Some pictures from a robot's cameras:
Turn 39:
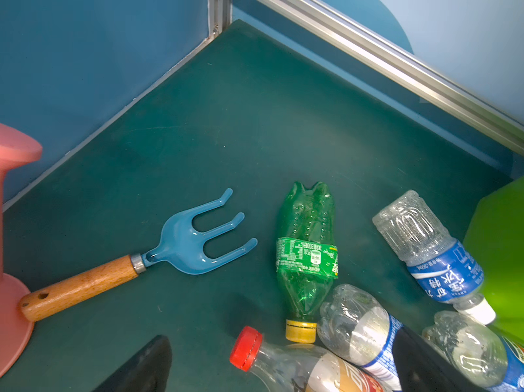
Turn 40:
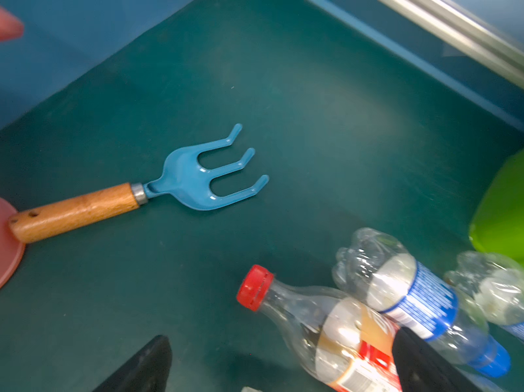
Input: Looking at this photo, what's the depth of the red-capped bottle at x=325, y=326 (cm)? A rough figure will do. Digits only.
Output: 14
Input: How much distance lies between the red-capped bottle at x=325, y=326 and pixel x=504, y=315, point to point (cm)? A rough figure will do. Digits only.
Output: 17
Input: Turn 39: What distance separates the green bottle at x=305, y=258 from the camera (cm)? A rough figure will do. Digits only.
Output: 22
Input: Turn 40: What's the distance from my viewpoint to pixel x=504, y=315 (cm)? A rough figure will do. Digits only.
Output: 17
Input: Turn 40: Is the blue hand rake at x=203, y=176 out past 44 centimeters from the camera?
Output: no
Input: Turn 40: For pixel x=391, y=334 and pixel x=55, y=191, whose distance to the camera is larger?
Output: pixel x=55, y=191
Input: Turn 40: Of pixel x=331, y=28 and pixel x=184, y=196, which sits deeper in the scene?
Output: pixel x=331, y=28
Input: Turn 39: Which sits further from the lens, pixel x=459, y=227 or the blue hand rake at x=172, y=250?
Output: pixel x=459, y=227
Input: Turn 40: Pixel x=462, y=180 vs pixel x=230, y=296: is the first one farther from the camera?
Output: yes
